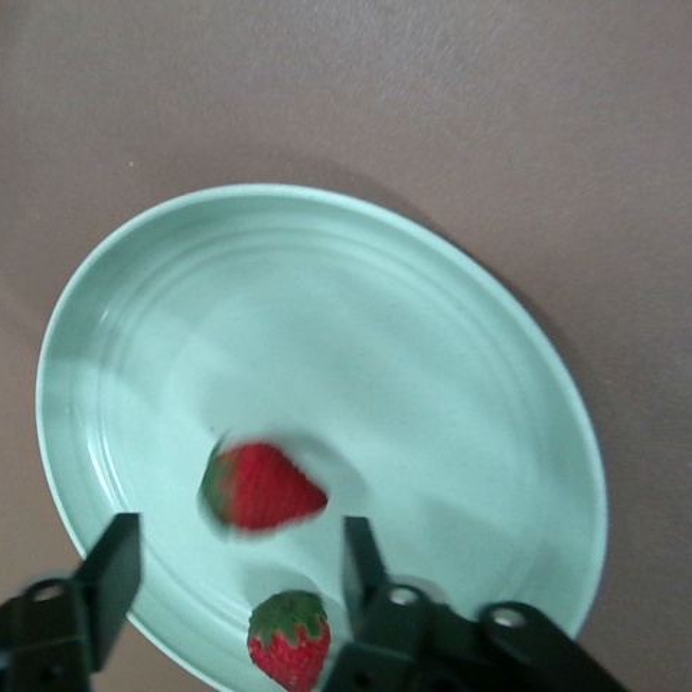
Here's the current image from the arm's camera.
Question: Straight-line check: does the red strawberry at (289, 627) lie more than 4.4 centimetres from the fingertips? Yes or no?
Answer: yes

Question: Based on the image, should the gripper go right or left to steer clear of the plate at (304, 317)?
Answer: left

Question: Which vertical direction in the image leads the gripper away from the plate at (304, 317)?
Answer: down

